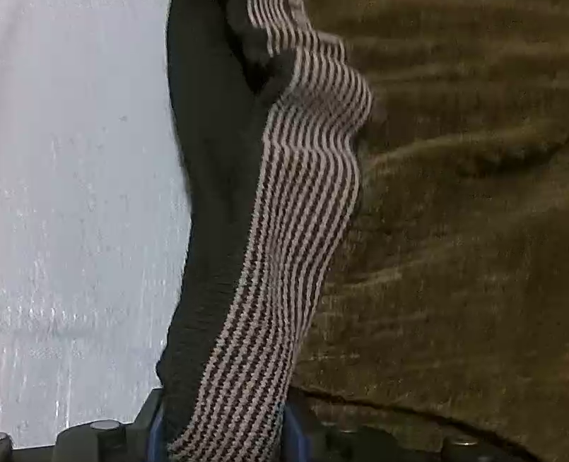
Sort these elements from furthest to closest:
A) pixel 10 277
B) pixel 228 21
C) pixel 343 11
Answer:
pixel 343 11, pixel 228 21, pixel 10 277

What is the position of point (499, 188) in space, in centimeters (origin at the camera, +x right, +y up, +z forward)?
(9.2, 1.9, 21.2)

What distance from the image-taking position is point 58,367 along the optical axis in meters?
0.179

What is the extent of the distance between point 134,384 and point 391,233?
0.112 meters

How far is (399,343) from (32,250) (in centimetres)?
14.9

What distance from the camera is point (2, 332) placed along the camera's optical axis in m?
0.182

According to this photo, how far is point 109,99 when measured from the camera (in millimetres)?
232

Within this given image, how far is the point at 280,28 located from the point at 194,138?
0.059m

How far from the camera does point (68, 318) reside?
187mm

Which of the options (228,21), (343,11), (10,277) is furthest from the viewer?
(343,11)

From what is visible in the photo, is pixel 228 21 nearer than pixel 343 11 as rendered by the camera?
Yes

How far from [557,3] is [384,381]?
265mm

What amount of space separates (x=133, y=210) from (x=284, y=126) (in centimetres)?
7.5

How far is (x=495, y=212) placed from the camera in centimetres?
20.7

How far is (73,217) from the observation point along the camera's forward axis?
0.205 m

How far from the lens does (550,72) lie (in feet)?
0.765

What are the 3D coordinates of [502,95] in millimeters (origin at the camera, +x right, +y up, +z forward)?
(101, 63, 223)

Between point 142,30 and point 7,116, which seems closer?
point 7,116

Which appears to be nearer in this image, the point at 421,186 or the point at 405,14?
the point at 421,186

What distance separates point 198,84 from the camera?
0.721 feet

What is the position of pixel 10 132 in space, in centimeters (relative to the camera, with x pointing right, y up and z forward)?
(-12.7, 4.9, 22.1)

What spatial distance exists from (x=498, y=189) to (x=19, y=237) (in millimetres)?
203

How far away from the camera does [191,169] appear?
20.7 cm
